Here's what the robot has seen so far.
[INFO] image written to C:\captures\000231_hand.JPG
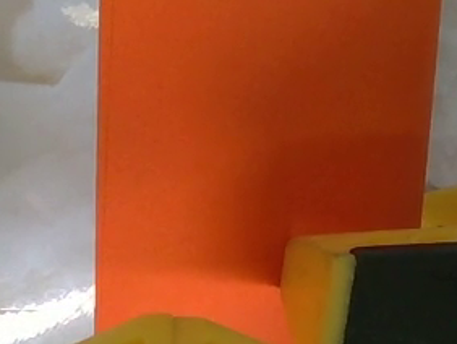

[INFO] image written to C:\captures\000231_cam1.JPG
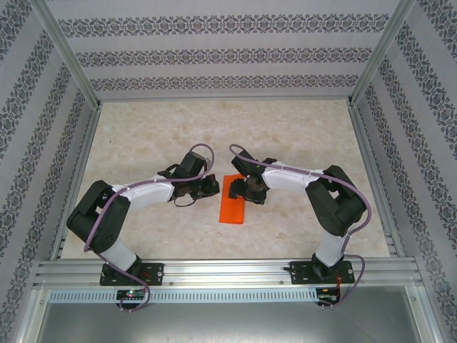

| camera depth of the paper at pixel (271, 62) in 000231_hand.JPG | 15.4 cm |
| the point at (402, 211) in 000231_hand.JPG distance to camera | 19.5 cm |
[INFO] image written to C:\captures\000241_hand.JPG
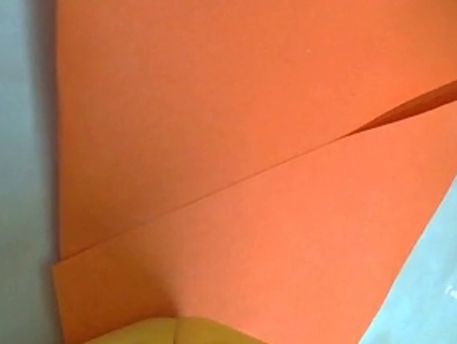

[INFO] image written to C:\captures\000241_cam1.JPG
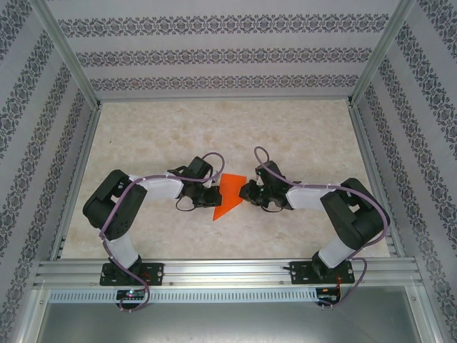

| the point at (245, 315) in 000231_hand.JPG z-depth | 16.4 cm |
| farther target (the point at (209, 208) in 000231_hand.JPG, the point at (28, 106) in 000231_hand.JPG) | the point at (209, 208) in 000231_hand.JPG |
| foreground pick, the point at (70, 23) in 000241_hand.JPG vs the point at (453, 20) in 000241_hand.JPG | the point at (70, 23) in 000241_hand.JPG |
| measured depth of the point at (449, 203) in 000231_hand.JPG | 19.1 cm |
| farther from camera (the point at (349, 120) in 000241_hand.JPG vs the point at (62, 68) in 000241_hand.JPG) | the point at (349, 120) in 000241_hand.JPG |
